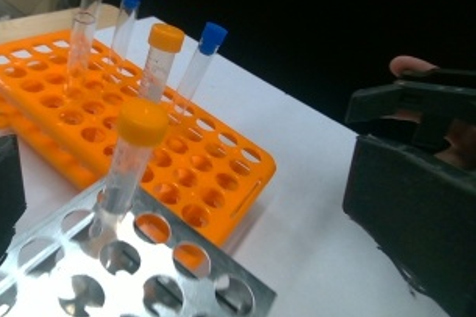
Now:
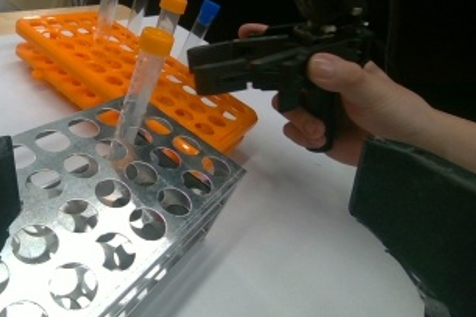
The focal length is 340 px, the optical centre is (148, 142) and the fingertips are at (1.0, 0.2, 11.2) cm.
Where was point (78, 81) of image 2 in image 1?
[49, 135]
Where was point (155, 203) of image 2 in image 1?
out of view
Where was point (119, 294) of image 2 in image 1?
out of view
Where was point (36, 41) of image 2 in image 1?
out of view
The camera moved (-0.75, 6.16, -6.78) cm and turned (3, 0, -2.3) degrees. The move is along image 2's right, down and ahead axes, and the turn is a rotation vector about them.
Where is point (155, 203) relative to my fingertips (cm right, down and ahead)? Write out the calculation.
Same point in image 1: out of view, so can't triangulate
Depth by eye ≈ 17.4 cm
Right of the camera = (x − centre x) × depth / focal length = (155 − 148) × 17.4 / 340 = 0.4 cm
Down from the camera = (y − centre y) × depth / focal length = (203 − 142) × 17.4 / 340 = 3.1 cm
From the fingertips = (right, down, depth) − fingertips = (0.4, 3.1, 17.4) − (1.0, 0.2, 11.2) = (-0.6, 2.9, 6.2) cm
Would the fingertips close on that exact spot? no
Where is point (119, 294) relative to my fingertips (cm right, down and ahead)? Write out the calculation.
Same point in image 1: out of view, so can't triangulate
Depth by eye ≈ 13.4 cm
Right of the camera = (x − centre x) × depth / focal length = (119 − 148) × 13.4 / 340 = -1.1 cm
Down from the camera = (y − centre y) × depth / focal length = (294 − 142) × 13.4 / 340 = 6.0 cm
From the fingertips = (right, down, depth) − fingertips = (-1.1, 6.0, 13.4) − (1.0, 0.2, 11.2) = (-2.1, 5.8, 2.2) cm
Would the fingertips close on that exact spot? no
